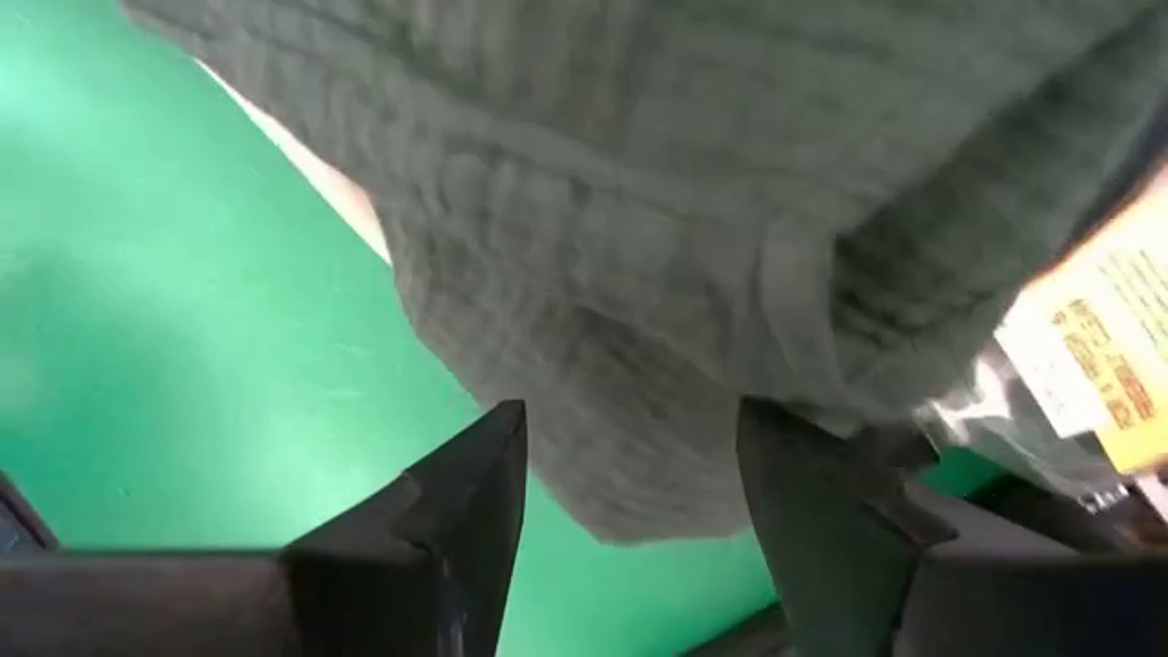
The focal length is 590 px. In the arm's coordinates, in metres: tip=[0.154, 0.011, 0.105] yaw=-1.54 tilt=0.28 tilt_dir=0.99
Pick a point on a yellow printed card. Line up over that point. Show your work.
Yellow printed card: pixel (1105, 347)
Spot straight below the gripper: (683, 323)
Gap right in the picture ≈ 0.111 m
Gap up in the picture ≈ 0.006 m (measured parallel to the ground, though from here the point appears below the landing spot)
Picture right, in the arm's axes = (cos(yaw), sin(yaw)) = (cos(-1.54), sin(-1.54)) = (0.031, -1.000)
Picture up, in the arm's axes = (-sin(yaw), cos(yaw)) = (1.000, 0.031)
Move = gap right · picture right + gap up · picture up = 0.111 · (0.031, -1.000) + 0.006 · (1.000, 0.031) = (0.009, -0.111) m
Goal = tip + move = (0.154, 0.011) + (0.009, -0.111) = (0.163, -0.100) m
Length of the move = √(0.009² + (-0.111)²) = 0.111 m
Lined up to begin with (within 0.02 m)? 0.111 ≥ 0.02, so no
